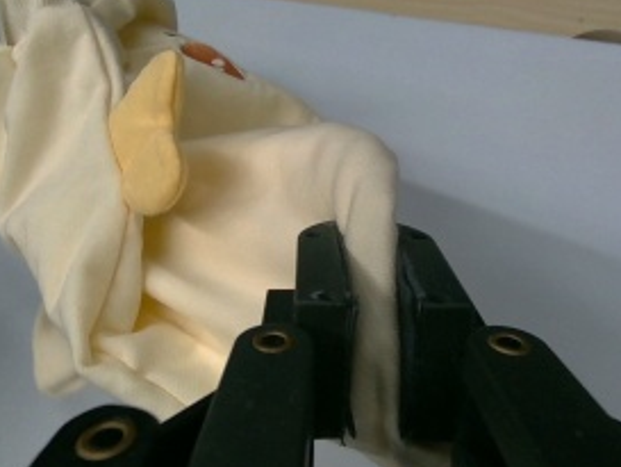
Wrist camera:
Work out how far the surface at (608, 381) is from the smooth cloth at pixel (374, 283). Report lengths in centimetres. My estimate is 17.8 centimetres.
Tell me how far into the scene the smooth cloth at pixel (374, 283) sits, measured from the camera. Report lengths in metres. It's 0.085 metres away.
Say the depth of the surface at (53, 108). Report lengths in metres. Maybe 0.149 metres.
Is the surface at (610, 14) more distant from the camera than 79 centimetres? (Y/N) N
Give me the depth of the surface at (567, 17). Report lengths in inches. 13.9 inches or so.
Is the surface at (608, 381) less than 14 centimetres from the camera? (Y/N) N
